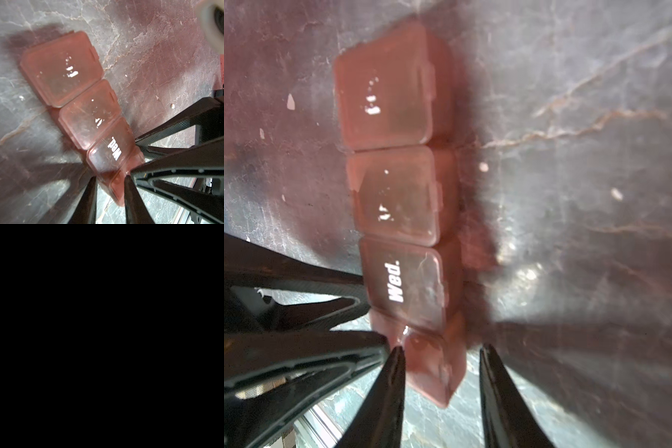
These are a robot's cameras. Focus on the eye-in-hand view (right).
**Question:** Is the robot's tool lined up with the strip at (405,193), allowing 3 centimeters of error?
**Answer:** no

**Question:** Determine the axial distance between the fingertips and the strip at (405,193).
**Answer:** Close to 0.012 meters.

